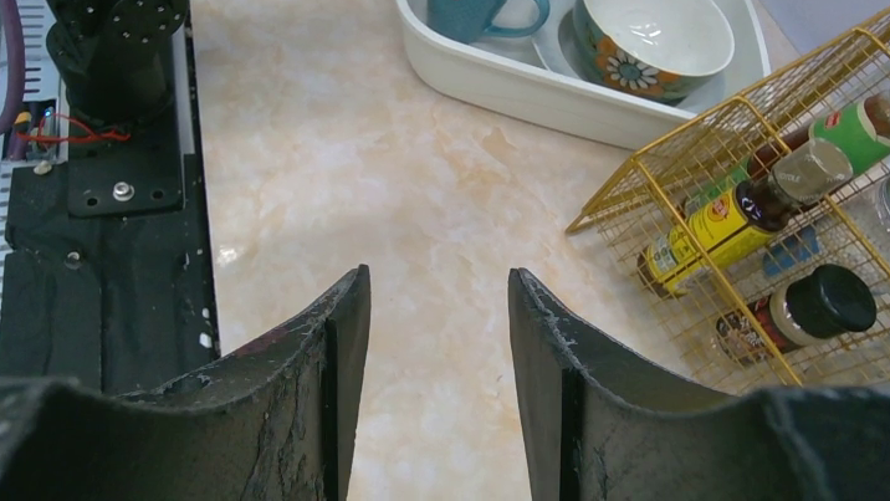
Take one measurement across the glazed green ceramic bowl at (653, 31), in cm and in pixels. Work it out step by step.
Actual size ≈ 15.3 cm
Edge pixels: (574, 5), (730, 59)
Apparent size = √((730 - 574)² + (59 - 5)²) = 165 px
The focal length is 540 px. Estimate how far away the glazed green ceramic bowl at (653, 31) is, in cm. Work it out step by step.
Depth = focal length · actual size / apparent size = 540 · 15.3 / 165 = 50.1 cm
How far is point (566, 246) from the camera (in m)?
0.446
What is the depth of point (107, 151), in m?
0.378
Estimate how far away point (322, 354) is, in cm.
9.0
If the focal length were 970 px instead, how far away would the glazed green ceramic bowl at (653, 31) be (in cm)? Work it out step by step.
Depth = focal length · actual size / apparent size = 970 · 15.3 / 165 = 89.9 cm
